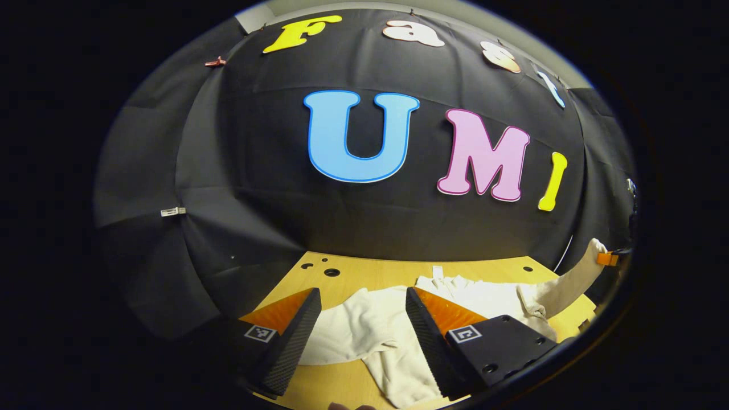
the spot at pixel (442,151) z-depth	429 mm.
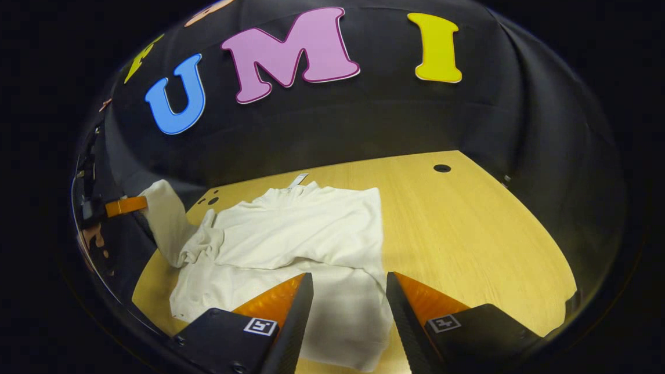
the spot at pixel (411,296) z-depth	92 mm.
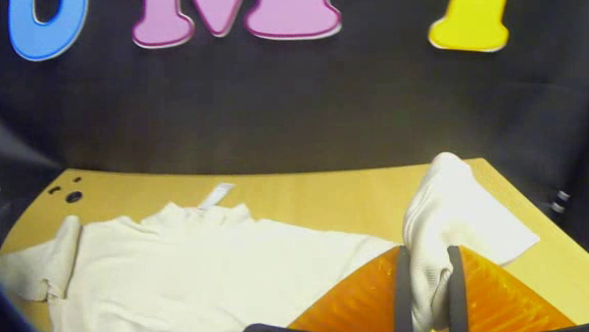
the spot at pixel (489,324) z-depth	75 mm.
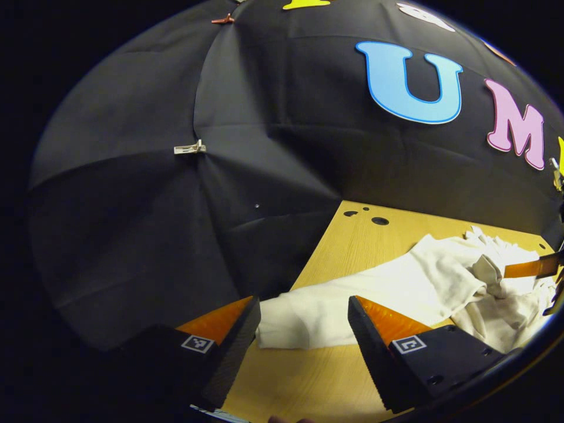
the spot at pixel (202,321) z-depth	93 mm.
